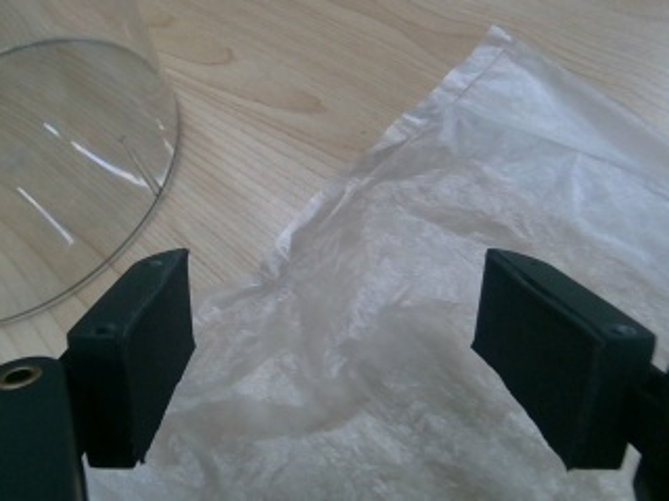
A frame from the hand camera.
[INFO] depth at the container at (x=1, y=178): 17 cm
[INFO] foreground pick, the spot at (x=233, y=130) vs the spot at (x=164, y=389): the spot at (x=164, y=389)
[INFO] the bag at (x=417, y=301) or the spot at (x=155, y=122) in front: the bag at (x=417, y=301)
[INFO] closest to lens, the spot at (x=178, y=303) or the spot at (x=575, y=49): the spot at (x=178, y=303)
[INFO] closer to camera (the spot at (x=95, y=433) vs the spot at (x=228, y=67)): the spot at (x=95, y=433)
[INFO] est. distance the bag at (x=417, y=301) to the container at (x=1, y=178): 17 cm
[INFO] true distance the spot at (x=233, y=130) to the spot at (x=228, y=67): 3 cm
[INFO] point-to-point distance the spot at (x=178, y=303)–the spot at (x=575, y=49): 18 cm
